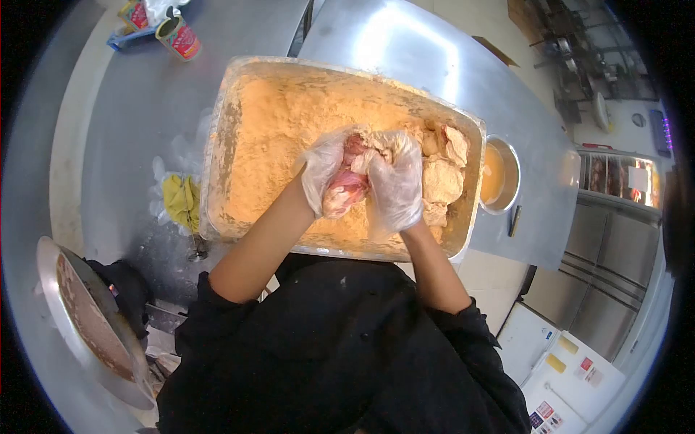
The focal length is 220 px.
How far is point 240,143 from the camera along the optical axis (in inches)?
15.94

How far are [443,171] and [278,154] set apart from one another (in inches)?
13.78

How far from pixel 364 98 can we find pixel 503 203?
46.9 centimetres

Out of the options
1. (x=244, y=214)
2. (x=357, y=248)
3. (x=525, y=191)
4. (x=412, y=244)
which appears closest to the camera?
(x=412, y=244)

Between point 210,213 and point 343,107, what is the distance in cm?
33.0

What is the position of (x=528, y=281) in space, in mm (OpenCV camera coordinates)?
(2387, 766, 1992)

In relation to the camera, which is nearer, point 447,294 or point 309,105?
point 447,294

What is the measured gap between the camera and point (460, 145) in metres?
0.39

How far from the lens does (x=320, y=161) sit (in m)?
0.25

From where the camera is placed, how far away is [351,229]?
0.46m

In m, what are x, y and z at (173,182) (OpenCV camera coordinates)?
(-0.384, -0.089, 0.402)

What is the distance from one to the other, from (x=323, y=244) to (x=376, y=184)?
17.5 centimetres

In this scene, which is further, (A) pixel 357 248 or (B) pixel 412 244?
(A) pixel 357 248

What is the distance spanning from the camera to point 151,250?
44.8cm

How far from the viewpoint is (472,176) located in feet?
1.38

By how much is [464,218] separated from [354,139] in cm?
33.1

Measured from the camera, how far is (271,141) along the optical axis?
1.434 feet

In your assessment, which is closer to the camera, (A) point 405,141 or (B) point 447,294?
(A) point 405,141

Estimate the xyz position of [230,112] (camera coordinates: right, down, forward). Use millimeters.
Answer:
(-196, -194, 327)

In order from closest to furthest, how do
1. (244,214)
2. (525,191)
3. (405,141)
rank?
(405,141)
(244,214)
(525,191)

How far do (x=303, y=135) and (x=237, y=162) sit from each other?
0.15 metres

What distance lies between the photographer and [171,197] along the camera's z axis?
0.41 metres

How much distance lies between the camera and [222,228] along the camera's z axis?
13.36 inches
